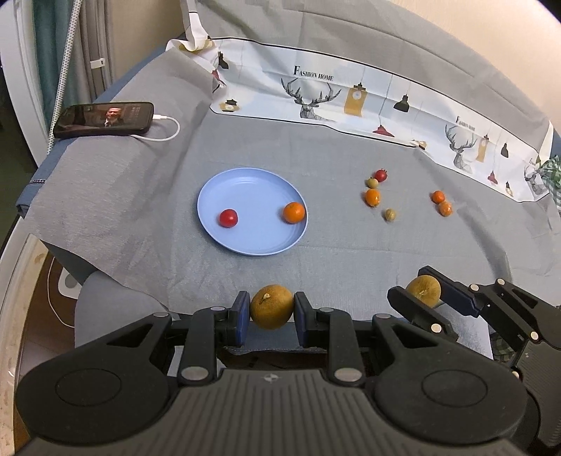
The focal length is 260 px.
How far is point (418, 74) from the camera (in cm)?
61.8
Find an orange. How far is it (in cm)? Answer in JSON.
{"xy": [294, 212], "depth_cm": 45.2}
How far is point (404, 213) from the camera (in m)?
0.556
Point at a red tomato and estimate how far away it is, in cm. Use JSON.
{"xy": [228, 218], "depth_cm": 42.2}
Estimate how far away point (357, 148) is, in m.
0.659
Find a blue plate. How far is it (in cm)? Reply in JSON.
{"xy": [245, 242], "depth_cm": 42.6}
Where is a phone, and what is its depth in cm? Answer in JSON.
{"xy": [105, 119], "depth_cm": 29.5}
